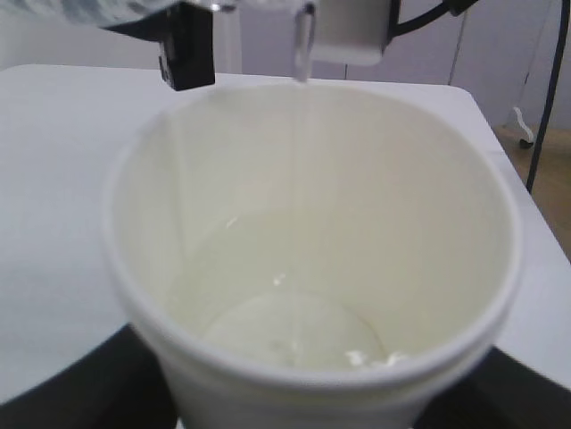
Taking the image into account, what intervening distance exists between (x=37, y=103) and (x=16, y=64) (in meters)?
0.153

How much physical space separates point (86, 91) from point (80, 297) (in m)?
0.394

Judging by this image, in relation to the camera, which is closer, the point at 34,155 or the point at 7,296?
the point at 7,296

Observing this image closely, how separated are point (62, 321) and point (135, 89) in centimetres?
40.4

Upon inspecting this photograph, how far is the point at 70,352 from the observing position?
26.0 cm

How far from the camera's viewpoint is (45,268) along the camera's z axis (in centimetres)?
31.6

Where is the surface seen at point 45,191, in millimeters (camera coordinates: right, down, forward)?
(-215, -7, 398)

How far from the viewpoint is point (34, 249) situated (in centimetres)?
33.3

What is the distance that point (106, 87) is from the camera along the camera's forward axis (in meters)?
0.612

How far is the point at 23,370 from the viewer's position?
250mm

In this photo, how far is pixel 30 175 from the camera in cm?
42.0

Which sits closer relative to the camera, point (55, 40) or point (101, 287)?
point (101, 287)

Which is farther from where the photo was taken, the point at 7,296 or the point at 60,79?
the point at 60,79

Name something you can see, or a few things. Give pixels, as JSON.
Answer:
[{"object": "thin clear stream", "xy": [304, 44]}, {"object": "cup", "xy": [313, 258]}]

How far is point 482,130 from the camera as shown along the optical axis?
0.502 m

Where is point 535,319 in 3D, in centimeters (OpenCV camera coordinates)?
(16.6, 7.9, 29.3)

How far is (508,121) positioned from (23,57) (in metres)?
1.931

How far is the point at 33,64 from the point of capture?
0.675 metres
